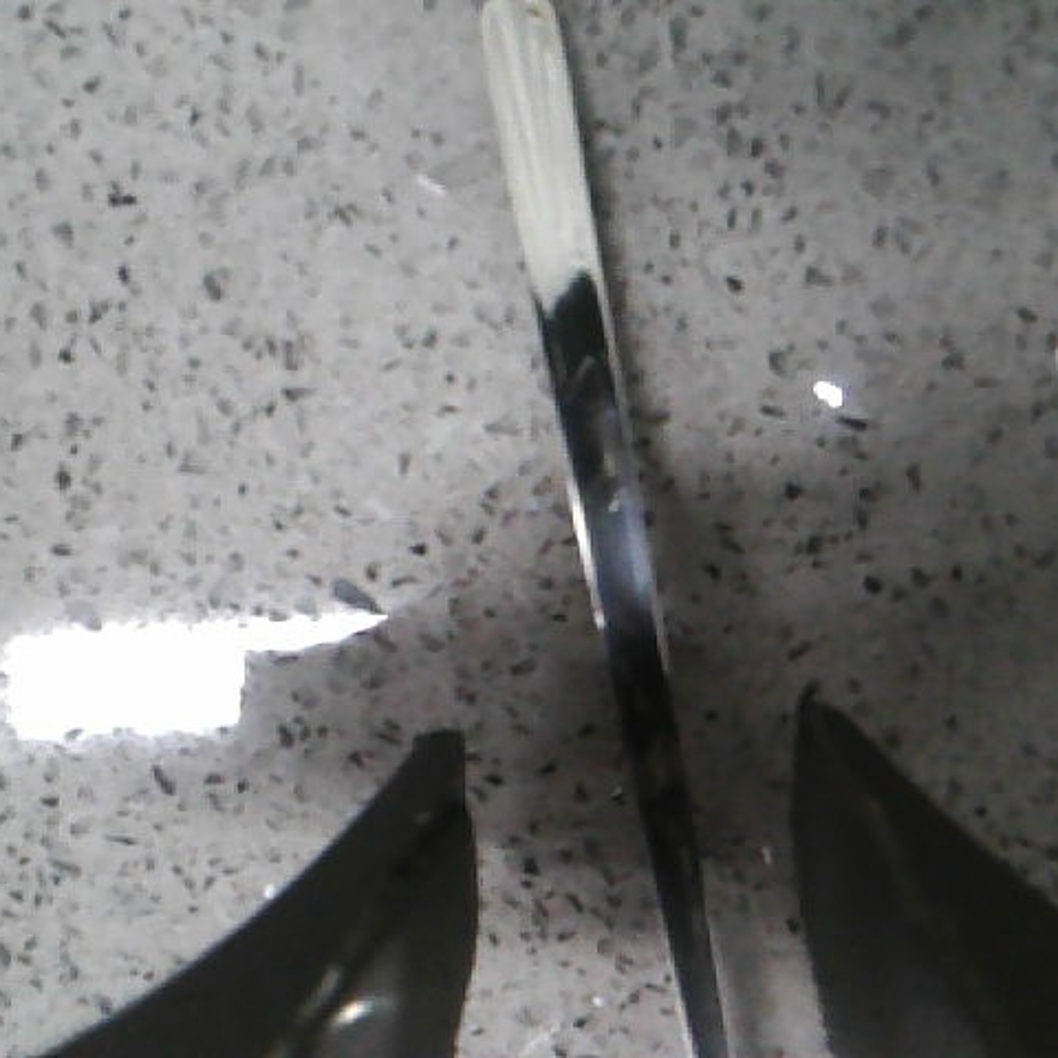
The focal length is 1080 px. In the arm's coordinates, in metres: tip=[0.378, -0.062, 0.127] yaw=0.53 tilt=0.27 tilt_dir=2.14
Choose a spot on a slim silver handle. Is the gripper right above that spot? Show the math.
Slim silver handle: pixel (602, 554)
Spot straight below the gripper: (642, 756)
Gap right in the picture ~ -0.004 m
Gap up in the picture ~ 0.024 m
Picture right, in the arm's axes = (cos(yaw), sin(yaw)) = (cos(0.53), sin(0.53)) = (0.863, 0.506)
Picture up, in the arm's axes = (-sin(yaw), cos(yaw)) = (-0.506, 0.863)
Move = gap right * picture right + gap up * picture up = -0.004 * (0.863, 0.506) + 0.024 * (-0.506, 0.863) = (-0.016, 0.019) m
New position = tip + move = (0.378, -0.062) + (-0.016, 0.019) = (0.362, -0.043) m
Distance to move = sqrt((-0.016)**2 + 0.019**2) = 0.025 m
Lined up (within 0.02 m)? 0.025 >= 0.02, so no
